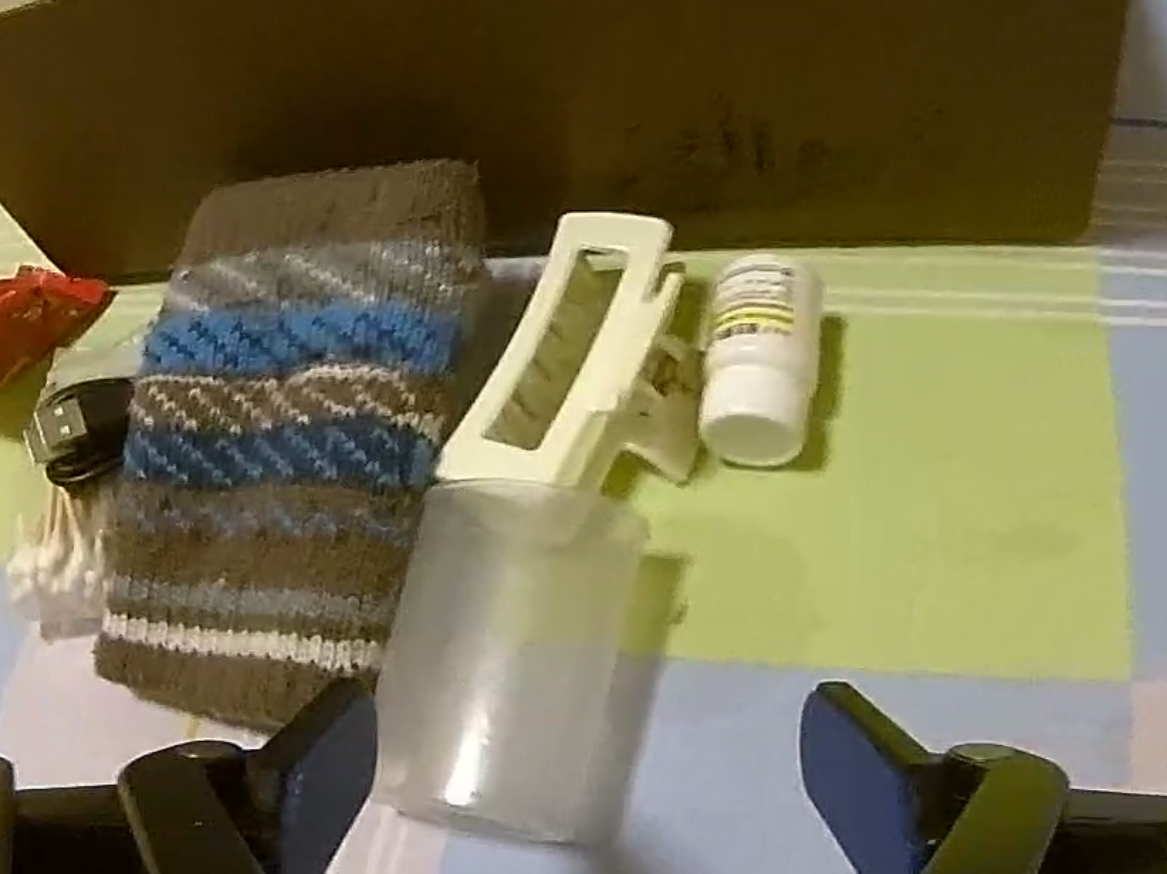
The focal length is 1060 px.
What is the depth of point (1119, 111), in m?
0.285
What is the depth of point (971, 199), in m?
0.259
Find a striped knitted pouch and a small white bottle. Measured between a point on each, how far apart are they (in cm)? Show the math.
Striped knitted pouch: at (293, 397), depth ≈ 24.7 cm
Small white bottle: at (767, 302), depth ≈ 24.7 cm
Offset across the image ≈ 11.5 cm
Depth offset = 24.7 − 24.7 = 0.0 cm
Total distance = √(offset across the image² + depth offset²) = √(11.5² + 0.0²) = 11.5 cm
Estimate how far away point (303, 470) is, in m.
0.239
